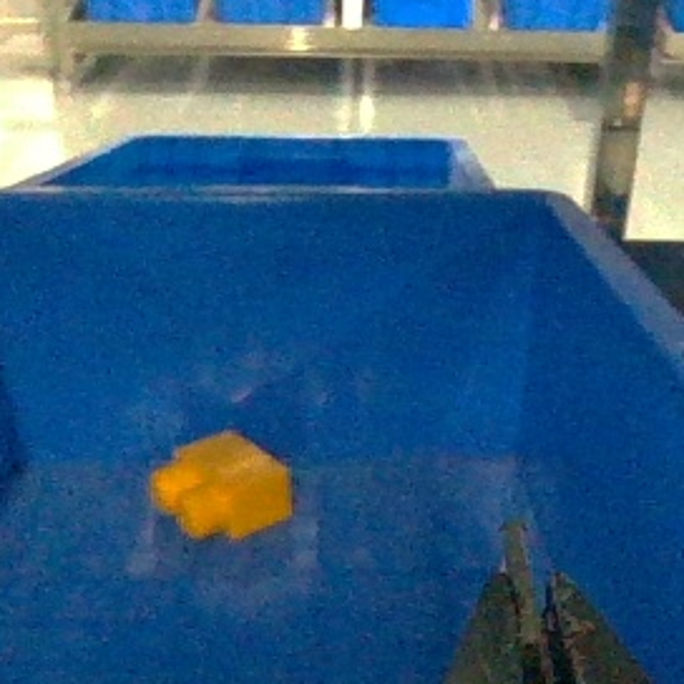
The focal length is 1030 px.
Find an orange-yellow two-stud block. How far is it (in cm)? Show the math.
Pixel: (222, 484)
Edge pixels: (164, 511), (283, 464)
Apparent span = √((283 - 164)² + (511 - 464)²) = 128 px
True span ≈ 7.0 cm
Distance = focal length · true span / apparent span = 1030 · 7.0 / 128 = 56.3 cm
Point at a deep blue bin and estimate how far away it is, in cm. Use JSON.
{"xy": [167, 162], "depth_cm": 96.2}
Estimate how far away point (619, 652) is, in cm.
8.6
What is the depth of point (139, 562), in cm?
53.3
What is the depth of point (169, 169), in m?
0.97
